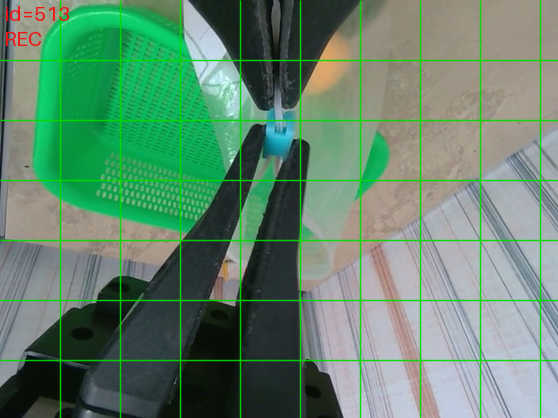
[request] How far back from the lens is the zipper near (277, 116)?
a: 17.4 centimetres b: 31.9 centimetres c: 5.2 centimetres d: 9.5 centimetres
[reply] d
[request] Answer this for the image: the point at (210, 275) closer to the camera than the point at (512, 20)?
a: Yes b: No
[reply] a
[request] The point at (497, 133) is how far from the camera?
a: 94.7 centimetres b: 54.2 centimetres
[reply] b
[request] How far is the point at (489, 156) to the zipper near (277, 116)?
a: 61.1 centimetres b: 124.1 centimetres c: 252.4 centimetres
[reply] a
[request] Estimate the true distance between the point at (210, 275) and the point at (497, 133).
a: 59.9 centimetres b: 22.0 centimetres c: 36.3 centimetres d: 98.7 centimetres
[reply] a
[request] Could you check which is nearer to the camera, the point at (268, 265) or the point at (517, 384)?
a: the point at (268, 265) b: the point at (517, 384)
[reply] a
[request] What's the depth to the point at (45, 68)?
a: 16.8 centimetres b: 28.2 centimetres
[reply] b
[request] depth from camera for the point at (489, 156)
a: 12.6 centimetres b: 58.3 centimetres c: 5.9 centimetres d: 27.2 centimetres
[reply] b
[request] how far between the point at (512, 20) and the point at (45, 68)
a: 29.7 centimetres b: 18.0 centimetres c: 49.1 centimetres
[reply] c
